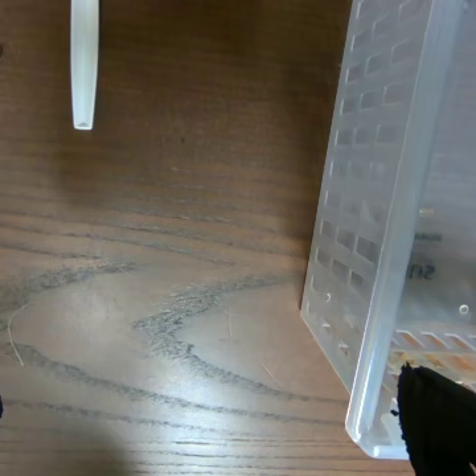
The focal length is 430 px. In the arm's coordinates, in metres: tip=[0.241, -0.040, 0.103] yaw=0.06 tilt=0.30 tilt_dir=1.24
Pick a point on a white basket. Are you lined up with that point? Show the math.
White basket: at (459, 284)
Going straight down, the gripper lands at: (164, 264)
Offset right in the picture ≈ 0.156 m
Offset up in the picture ≈ -0.012 m
Picture right, in the arm's axes = (cos(yaw), sin(yaw)) = (cos(0.06), sin(0.06)) = (0.998, 0.060)
Picture up, in the arm's axes = (-sin(yaw), cos(yaw)) = (-0.060, 0.998)
Move = offset right · picture right + offset up · picture up = 0.156 · (0.998, 0.060) + (-0.012) · (-0.060, 0.998) = (0.156, -0.003) m
Goal = tip + move = (0.241, -0.040) + (0.156, -0.003) = (0.397, -0.043) m
Length of the move = √(0.156² + (-0.003)²) = 0.156 m
Lined up (within 0.02 m)? 0.156 ≥ 0.02, so no
